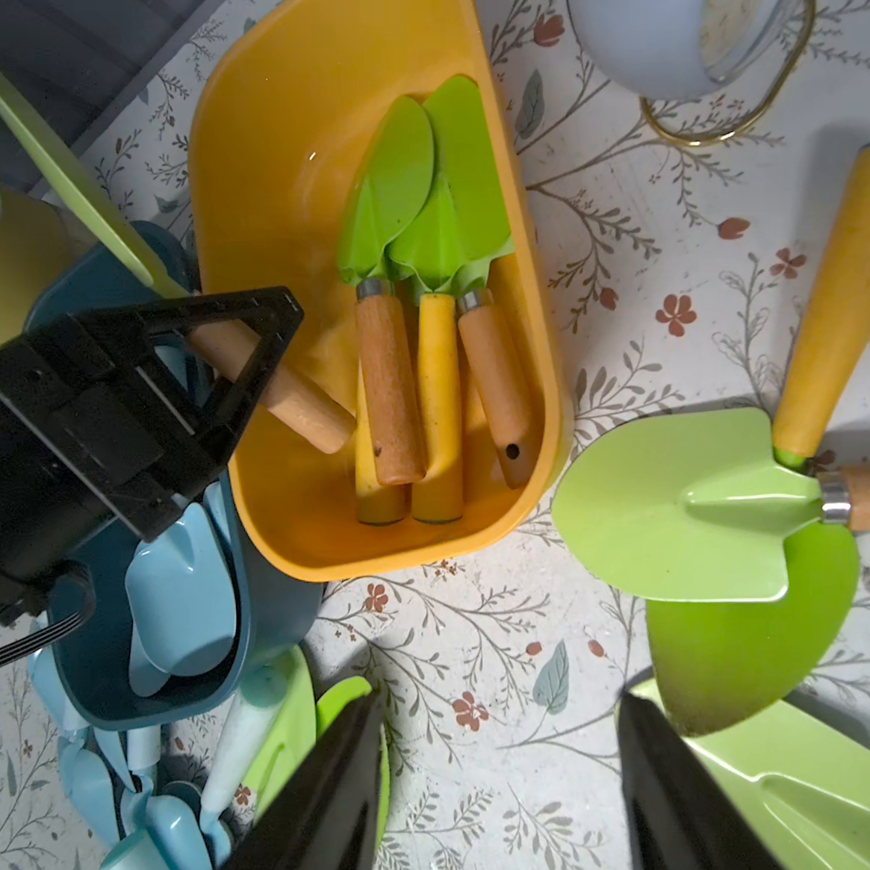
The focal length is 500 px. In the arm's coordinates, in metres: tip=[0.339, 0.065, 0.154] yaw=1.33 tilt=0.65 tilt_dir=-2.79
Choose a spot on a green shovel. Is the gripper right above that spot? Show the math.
Green shovel: at (297, 408)
Spot straight below the gripper: (630, 585)
Gap right in the picture ≈ -0.138 m
Gap up in the picture ≈ 0.072 m
Picture right, in the arm's axes = (cos(yaw), sin(yaw)) = (cos(1.33), sin(1.33)) = (0.238, 0.971)
Picture up, in the arm's axes = (-sin(yaw), cos(yaw)) = (-0.971, 0.238)
Move = gap right * picture right + gap up * picture up = -0.138 * (0.238, 0.971) + 0.072 * (-0.971, 0.238) = (-0.103, -0.117) m
Goal = tip + move = (0.339, 0.065) + (-0.103, -0.117) = (0.236, -0.052) m
Length of the move = sqrt((-0.103)^2 + (-0.117)^2) = 0.156 m
Lined up (within 0.02 m)? 0.156 >= 0.02, so no
